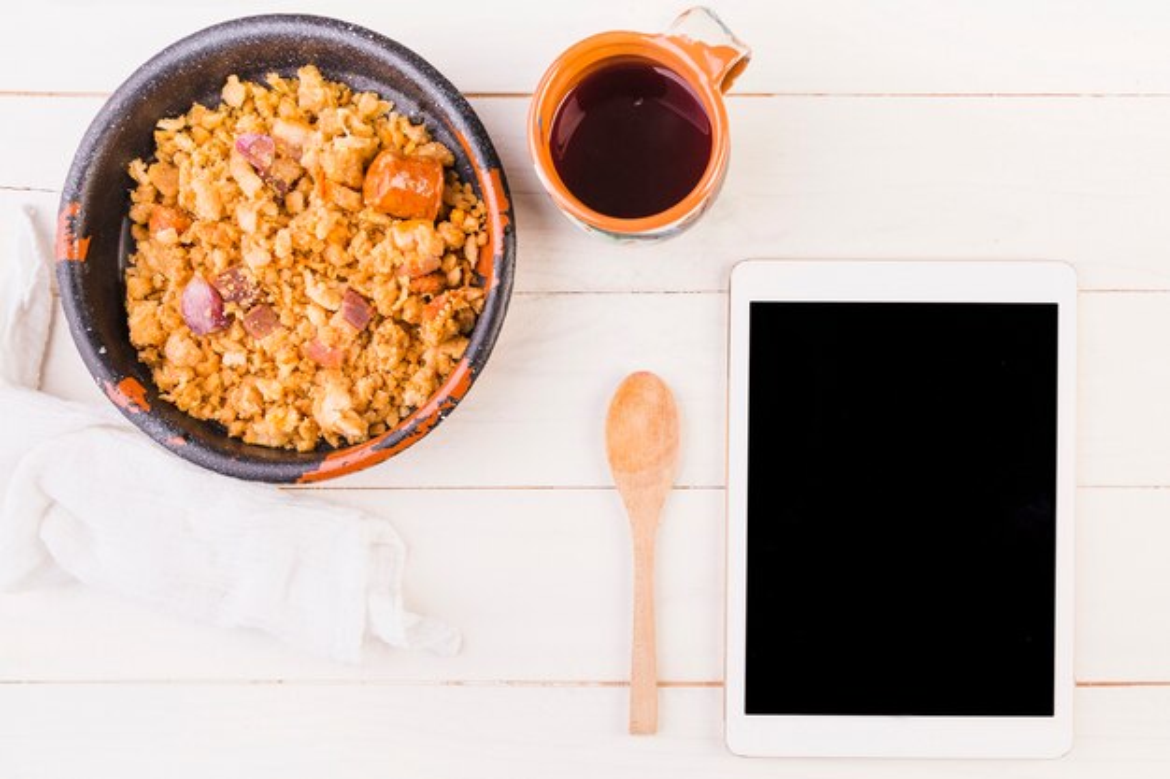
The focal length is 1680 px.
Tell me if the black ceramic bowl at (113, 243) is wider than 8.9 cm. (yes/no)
Yes
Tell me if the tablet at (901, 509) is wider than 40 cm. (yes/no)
No
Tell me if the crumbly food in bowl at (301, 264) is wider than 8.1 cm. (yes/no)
Yes
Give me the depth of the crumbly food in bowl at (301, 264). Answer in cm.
78.3 cm
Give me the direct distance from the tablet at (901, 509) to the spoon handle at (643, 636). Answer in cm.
14.0 cm
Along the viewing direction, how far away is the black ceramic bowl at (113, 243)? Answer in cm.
79.8 cm
